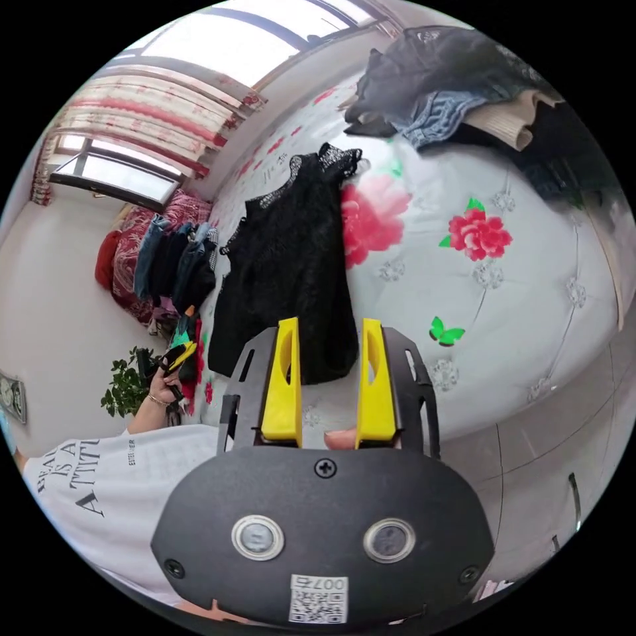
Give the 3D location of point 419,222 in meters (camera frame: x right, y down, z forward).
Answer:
(0.139, -0.144, 0.213)

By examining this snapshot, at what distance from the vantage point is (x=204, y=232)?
0.738 metres

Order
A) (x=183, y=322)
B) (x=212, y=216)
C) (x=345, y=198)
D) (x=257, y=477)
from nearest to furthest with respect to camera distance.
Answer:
(x=257, y=477) → (x=345, y=198) → (x=183, y=322) → (x=212, y=216)

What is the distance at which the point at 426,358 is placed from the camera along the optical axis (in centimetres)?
18.1

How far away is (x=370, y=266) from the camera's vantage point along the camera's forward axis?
0.828 feet

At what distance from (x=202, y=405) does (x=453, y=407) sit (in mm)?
756

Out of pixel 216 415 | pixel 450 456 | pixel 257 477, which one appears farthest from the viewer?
pixel 216 415

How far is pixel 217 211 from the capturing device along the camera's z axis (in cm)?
116.5

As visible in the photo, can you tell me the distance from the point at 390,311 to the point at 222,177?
6.733ft

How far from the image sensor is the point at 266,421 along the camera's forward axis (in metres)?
0.064

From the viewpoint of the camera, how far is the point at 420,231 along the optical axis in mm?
211

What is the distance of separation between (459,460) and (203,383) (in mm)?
763

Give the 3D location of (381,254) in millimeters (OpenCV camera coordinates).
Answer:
(89, -101, 244)

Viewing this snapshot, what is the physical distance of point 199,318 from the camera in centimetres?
73.6

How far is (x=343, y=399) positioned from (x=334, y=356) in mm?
60

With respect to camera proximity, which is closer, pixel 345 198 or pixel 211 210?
pixel 345 198

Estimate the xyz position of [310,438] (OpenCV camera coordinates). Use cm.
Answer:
(-1.3, 16.8, 24.8)

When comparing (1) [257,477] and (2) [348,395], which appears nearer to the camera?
(1) [257,477]

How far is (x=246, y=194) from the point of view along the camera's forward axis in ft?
2.562

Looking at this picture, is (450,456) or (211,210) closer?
(450,456)

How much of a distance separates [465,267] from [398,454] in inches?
8.55

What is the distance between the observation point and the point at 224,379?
1.606 feet

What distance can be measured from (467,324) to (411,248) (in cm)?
12.0
